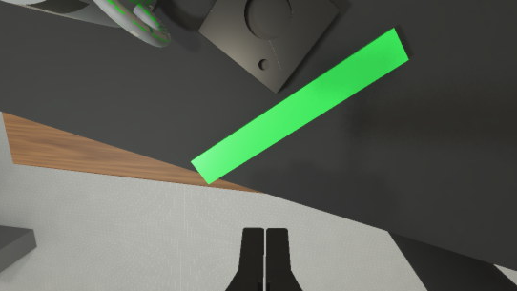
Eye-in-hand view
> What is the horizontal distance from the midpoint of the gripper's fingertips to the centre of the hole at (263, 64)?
0.086 m.
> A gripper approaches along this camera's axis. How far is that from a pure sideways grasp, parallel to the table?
74°.
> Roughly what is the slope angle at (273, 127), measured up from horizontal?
0°.
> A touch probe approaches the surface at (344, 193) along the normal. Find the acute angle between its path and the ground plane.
90°.
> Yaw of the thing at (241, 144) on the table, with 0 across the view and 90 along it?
34°.
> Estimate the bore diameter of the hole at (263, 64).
0.008 m.
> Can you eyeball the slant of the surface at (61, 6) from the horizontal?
89°.
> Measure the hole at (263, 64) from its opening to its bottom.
0.010 m.
